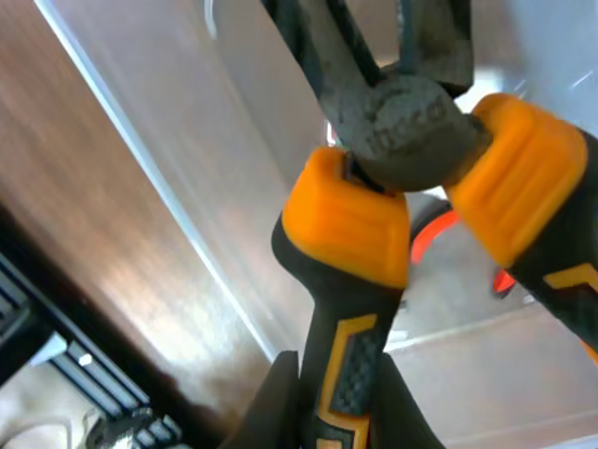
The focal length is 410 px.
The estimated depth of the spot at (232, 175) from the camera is twenty-eight centimetres.
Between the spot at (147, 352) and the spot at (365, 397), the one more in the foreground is the spot at (365, 397).
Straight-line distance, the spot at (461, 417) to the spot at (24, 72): forty-two centimetres.
